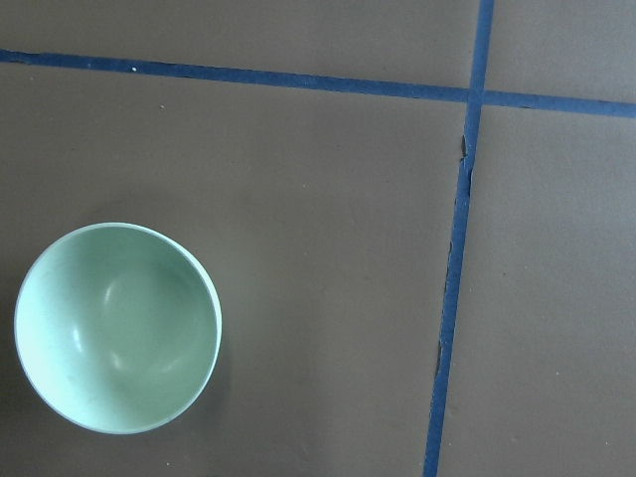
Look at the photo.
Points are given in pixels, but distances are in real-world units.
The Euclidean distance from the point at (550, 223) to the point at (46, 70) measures 39.1 cm.
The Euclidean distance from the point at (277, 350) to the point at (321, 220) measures 10.3 cm.
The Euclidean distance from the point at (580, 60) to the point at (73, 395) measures 42.0 cm.
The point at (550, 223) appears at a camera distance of 33.0 cm.
